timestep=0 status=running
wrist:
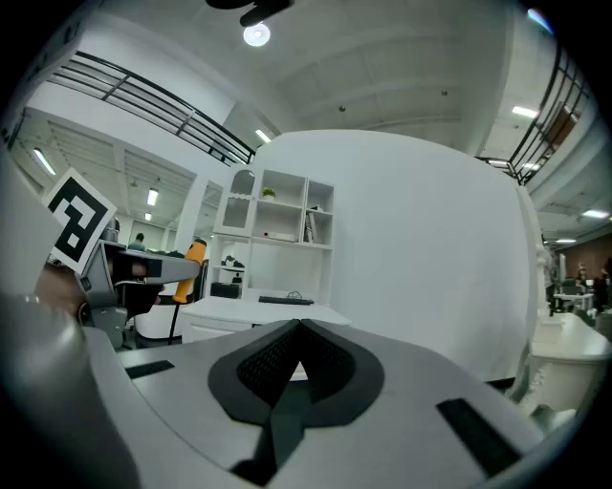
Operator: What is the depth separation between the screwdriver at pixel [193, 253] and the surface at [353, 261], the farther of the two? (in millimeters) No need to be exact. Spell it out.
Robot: one thousand one hundred forty-two millimetres
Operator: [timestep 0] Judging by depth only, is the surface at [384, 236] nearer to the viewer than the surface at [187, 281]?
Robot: no
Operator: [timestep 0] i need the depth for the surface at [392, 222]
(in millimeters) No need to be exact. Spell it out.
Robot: one thousand one hundred eighty millimetres
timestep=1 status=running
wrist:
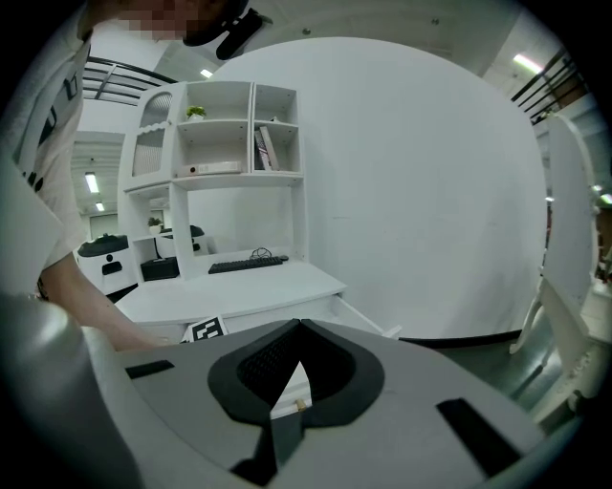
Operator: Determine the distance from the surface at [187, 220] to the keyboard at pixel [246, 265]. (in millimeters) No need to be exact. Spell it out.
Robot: four hundred thirty-six millimetres
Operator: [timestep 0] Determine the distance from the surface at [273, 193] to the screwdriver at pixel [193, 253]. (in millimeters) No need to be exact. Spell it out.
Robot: one thousand ninety-eight millimetres
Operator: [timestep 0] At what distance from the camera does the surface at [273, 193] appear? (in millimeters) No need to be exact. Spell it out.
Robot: one thousand one hundred fifty-eight millimetres
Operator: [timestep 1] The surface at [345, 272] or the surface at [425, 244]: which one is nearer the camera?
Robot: the surface at [425, 244]
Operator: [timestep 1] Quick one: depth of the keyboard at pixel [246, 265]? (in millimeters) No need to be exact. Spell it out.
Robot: seven hundred eighty-nine millimetres
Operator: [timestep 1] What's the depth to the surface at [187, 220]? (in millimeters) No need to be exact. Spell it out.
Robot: six hundred ninety-one millimetres
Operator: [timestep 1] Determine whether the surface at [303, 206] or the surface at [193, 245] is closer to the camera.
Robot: the surface at [303, 206]
